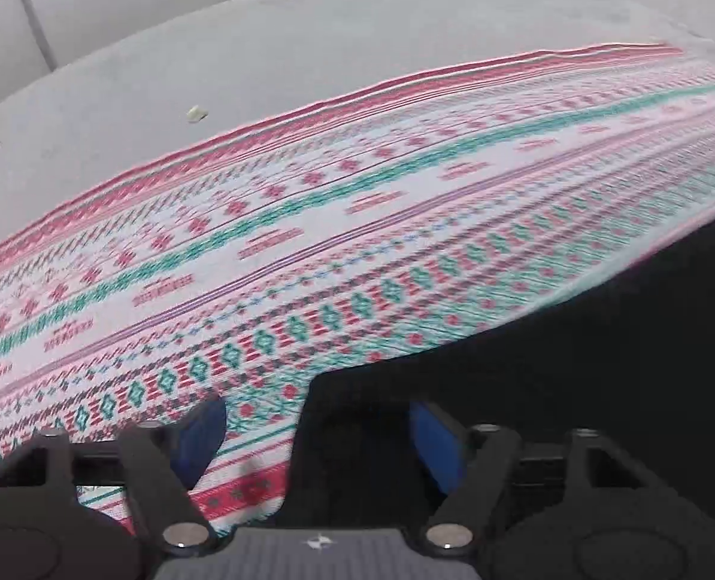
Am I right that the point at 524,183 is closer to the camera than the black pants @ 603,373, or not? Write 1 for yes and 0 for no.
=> 0
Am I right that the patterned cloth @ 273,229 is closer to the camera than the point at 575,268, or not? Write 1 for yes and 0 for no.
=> 0
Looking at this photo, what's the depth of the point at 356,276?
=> Around 22.7cm
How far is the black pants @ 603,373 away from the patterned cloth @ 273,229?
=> Around 19.4cm
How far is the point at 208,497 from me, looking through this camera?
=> Around 15.7cm
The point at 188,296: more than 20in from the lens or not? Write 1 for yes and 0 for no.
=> 0
